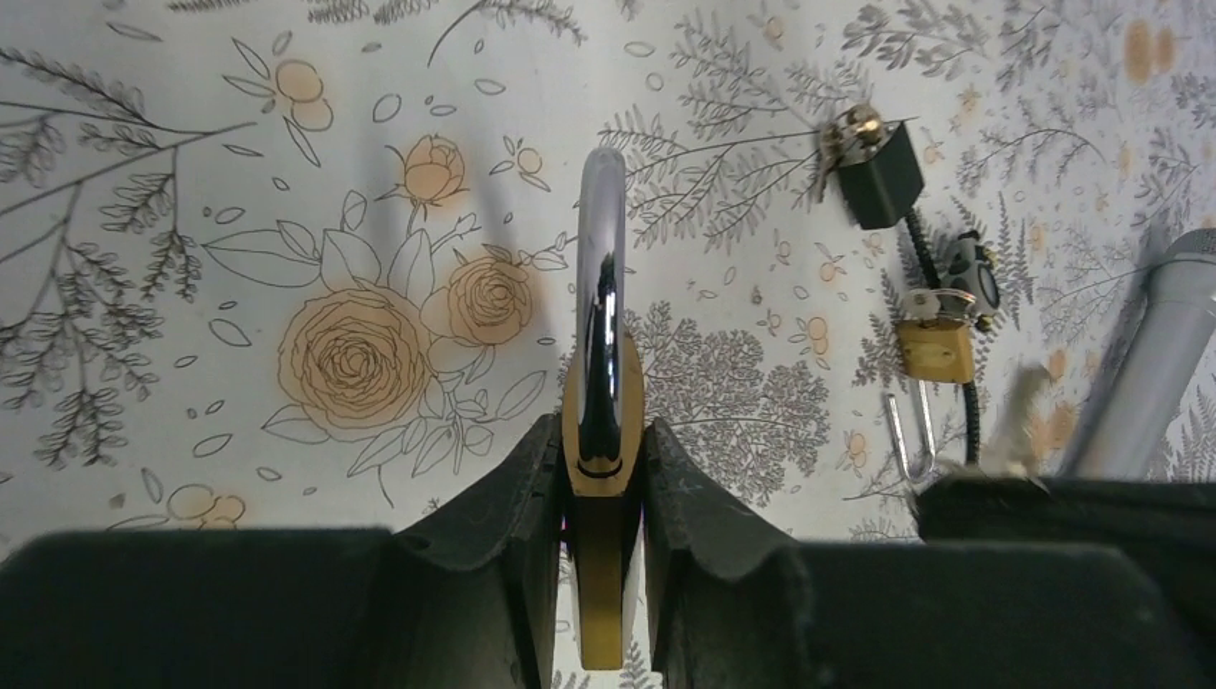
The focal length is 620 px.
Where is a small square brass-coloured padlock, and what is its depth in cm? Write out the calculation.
Location: (935, 340)
Endpoints: (934, 320), (937, 381)
Size in pixels = √((937 − 934)² + (381 − 320)²) = 61 px
Actual size ≈ 2.8 cm
Depth = focal length × actual size / size in pixels = 620 × 2.8 / 61 = 28.5 cm
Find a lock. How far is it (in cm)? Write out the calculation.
Location: (868, 144)
Endpoints: (844, 116), (906, 214)
Size in pixels = √((906 − 844)² + (214 − 116)²) = 116 px
Actual size ≈ 4.7 cm
Depth = focal length × actual size / size in pixels = 620 × 4.7 / 116 = 25.1 cm
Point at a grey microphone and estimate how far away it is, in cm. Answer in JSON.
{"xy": [1172, 338], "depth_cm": 38.2}
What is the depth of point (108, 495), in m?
0.14
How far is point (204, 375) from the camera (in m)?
0.15
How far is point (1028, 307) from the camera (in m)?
0.34
